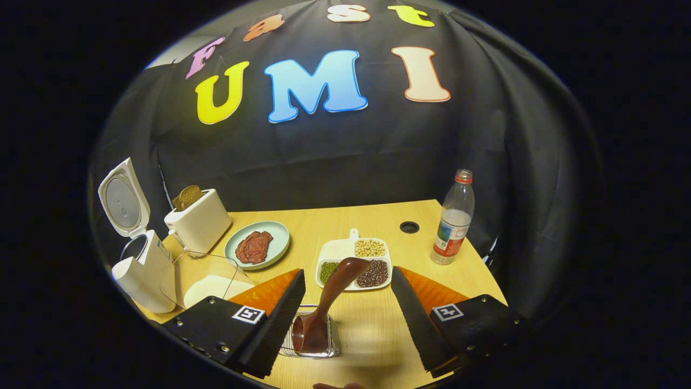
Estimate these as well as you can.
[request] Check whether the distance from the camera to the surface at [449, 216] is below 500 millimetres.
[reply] Yes
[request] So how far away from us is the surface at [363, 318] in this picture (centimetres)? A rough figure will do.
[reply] 23 centimetres
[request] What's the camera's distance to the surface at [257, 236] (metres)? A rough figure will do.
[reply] 0.45 metres
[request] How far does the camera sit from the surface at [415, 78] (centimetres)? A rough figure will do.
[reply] 38 centimetres
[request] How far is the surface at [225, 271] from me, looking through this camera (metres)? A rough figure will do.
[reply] 0.29 metres
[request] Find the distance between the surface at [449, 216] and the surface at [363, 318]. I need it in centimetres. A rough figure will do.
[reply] 26 centimetres
